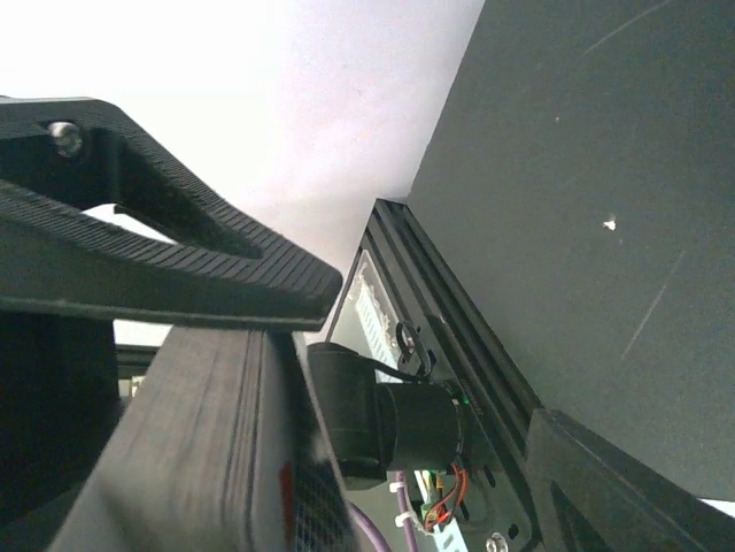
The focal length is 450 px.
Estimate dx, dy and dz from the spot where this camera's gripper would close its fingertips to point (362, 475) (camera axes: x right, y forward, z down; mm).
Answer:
(-3, 181, 89)

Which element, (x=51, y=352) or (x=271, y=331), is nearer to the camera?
(x=271, y=331)

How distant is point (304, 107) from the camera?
1.597 feet

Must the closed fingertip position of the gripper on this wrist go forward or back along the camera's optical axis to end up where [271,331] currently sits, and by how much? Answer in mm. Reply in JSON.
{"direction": "back", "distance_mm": 22}

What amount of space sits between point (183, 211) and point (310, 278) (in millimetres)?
34

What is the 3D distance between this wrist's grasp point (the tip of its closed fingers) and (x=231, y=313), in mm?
44

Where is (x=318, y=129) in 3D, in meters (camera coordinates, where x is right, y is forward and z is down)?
(-0.050, 0.504, -0.166)

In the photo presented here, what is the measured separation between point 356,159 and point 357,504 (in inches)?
15.64

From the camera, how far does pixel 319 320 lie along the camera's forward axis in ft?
0.25

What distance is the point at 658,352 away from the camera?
0.695ft

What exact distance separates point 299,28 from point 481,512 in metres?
0.45

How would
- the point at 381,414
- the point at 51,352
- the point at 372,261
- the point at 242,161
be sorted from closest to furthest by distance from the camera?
the point at 51,352
the point at 381,414
the point at 242,161
the point at 372,261

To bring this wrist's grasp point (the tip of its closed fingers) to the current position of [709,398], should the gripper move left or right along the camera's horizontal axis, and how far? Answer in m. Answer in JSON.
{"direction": "right", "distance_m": 0.145}

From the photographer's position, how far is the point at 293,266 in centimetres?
8.1

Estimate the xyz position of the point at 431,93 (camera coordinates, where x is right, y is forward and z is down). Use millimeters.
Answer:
(77, 506, -207)

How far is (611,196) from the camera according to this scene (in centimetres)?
24.8

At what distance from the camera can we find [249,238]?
0.09 m

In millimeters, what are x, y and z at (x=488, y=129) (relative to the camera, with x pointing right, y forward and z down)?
(104, 370, -122)

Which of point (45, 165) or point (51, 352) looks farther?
point (51, 352)

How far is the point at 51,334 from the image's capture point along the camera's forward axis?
11.8 cm

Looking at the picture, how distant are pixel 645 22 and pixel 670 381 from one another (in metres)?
0.19

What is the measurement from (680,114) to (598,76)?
67 millimetres

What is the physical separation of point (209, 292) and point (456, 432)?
0.29m

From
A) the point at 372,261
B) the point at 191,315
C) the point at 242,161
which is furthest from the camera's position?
the point at 372,261

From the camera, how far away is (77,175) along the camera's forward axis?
9.3cm

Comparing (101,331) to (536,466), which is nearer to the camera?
(536,466)

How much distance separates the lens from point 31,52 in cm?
40.3
